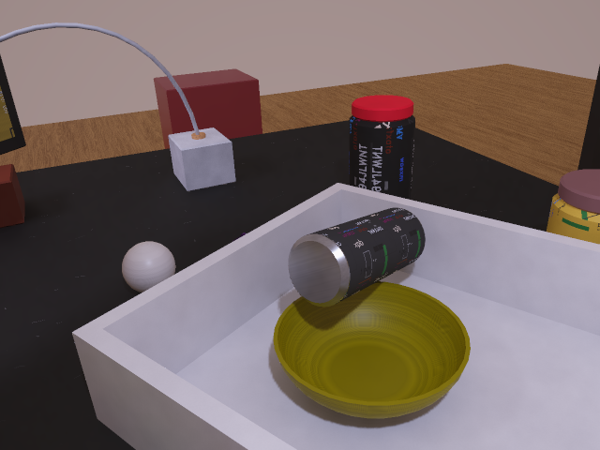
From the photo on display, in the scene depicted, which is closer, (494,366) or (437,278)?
(494,366)

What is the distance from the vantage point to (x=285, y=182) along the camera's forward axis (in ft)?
2.448

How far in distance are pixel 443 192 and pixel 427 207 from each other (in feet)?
0.762

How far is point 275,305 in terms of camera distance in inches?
18.41

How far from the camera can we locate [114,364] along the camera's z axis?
0.302m

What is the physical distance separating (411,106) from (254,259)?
0.261 meters

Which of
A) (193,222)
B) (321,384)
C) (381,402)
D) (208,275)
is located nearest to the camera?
(381,402)

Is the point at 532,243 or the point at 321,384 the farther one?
the point at 532,243

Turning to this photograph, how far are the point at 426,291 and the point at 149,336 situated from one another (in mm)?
252

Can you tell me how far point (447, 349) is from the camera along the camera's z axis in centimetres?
37.4

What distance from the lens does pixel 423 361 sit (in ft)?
1.257

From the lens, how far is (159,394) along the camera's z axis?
27.8cm

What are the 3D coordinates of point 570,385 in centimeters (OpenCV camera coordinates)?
(19.1, 11.4, 36.5)

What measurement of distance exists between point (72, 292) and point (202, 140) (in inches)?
12.03

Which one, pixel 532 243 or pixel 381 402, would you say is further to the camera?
pixel 532 243

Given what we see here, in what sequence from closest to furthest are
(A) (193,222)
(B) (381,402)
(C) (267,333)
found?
1. (B) (381,402)
2. (C) (267,333)
3. (A) (193,222)

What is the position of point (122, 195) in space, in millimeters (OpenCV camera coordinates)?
(-250, -42, 727)

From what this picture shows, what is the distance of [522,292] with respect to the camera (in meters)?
0.439

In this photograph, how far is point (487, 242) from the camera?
17.36 inches

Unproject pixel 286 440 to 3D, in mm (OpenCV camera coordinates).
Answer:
(-9, 139, 333)

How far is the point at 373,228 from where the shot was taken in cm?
39.5

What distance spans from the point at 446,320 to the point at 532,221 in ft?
0.920
